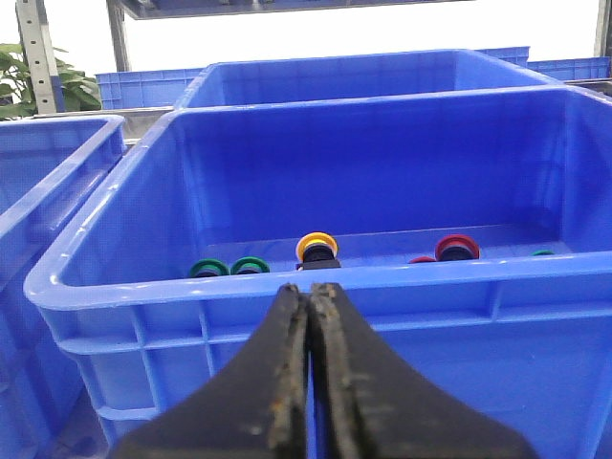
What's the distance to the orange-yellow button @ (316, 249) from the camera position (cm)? 42.3
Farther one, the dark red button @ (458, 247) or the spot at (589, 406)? dark red button @ (458, 247)
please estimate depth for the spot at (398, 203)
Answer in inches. 21.1
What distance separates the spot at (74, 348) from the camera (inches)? 8.5
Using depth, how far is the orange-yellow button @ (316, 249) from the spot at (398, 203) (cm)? 15.5
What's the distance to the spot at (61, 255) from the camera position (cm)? 23.7
